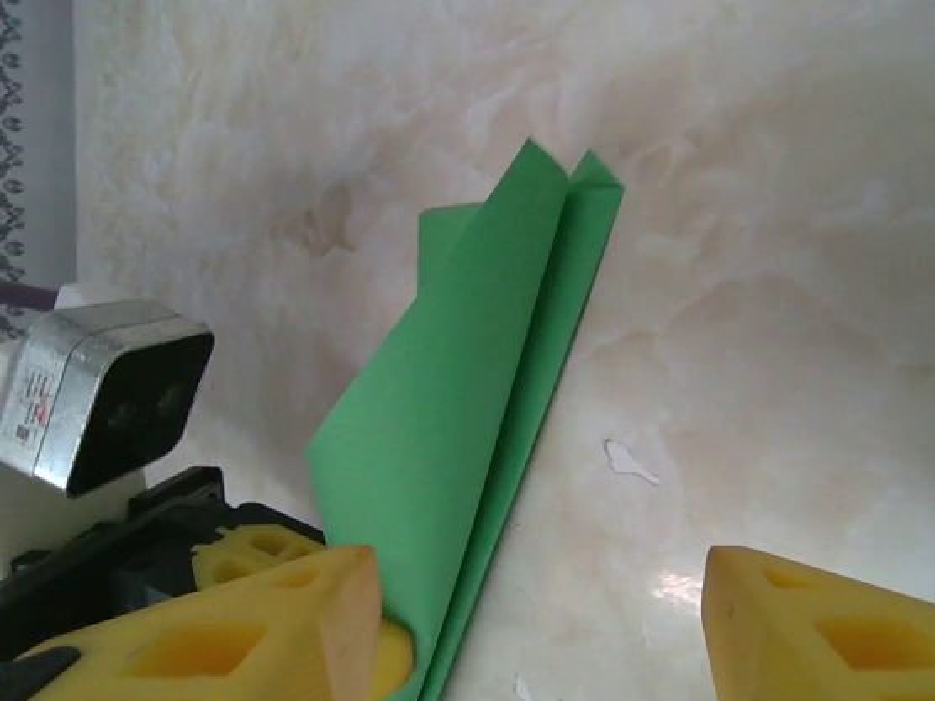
Question: How far should you strafe to line up with the green paper at (x=421, y=453)?
[A] 2.8cm to the right
[B] 2.8cm to the left
Answer: B

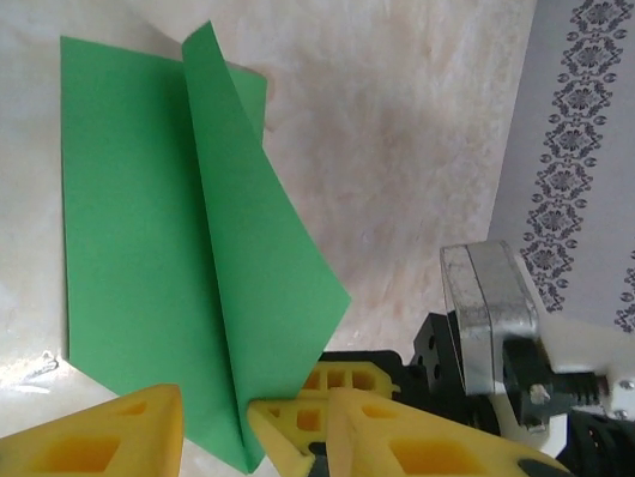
Question: How far should you strafe to line up with the paper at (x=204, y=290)?
[A] 2.1cm to the left
[B] 2.1cm to the right
Answer: A

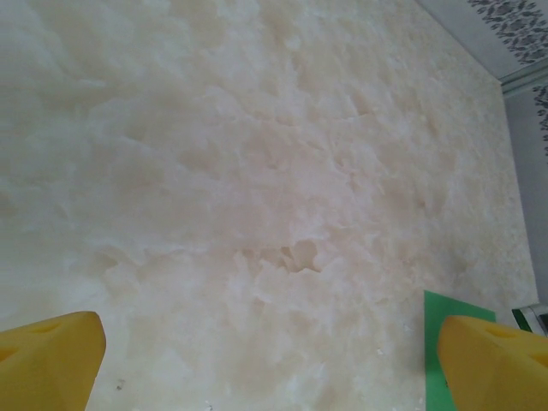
Question: How far should you strafe to line up with the green paper at (x=438, y=306)?
[A] 19.8cm to the left
[B] 19.8cm to the right
Answer: B

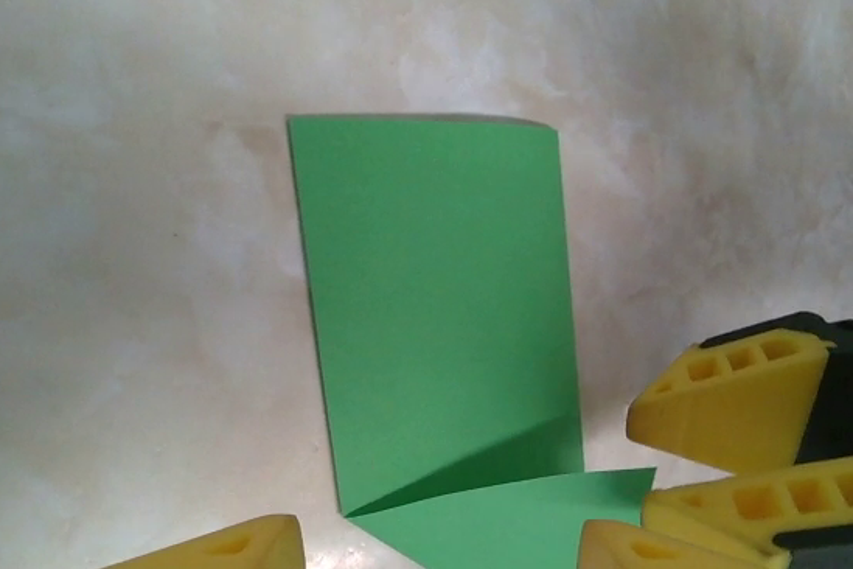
Question: How far should you strafe to line up with the paper at (x=434, y=230), in centimetres?
Answer: 0.2cm to the left

